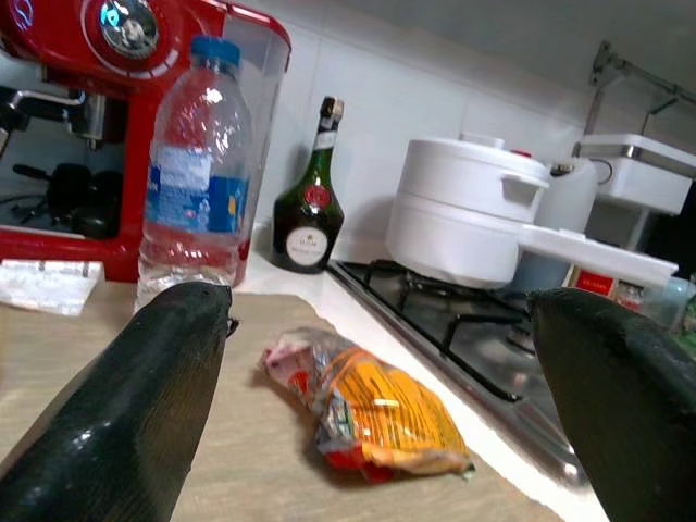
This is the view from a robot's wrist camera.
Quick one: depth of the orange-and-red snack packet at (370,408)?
23.1 cm.
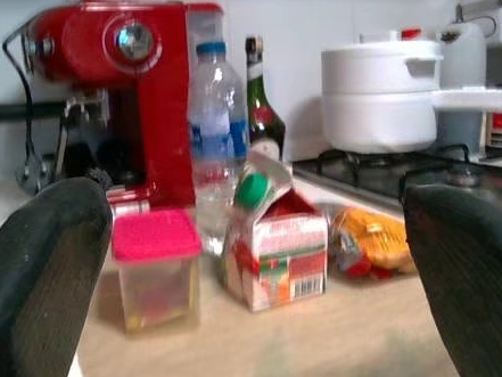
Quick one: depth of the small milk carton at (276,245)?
35.6 cm.
